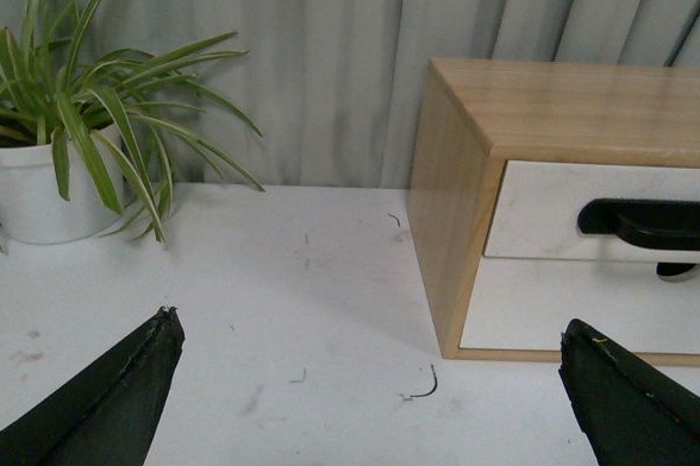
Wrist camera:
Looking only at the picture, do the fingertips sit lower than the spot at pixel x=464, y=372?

No.

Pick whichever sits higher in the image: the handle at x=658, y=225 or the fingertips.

In the image, the handle at x=658, y=225 appears higher than the fingertips.

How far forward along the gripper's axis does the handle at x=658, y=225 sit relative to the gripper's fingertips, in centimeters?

About 20.4 cm along the axis.

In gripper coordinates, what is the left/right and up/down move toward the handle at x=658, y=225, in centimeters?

It's 22.8 cm right and 10.2 cm down.

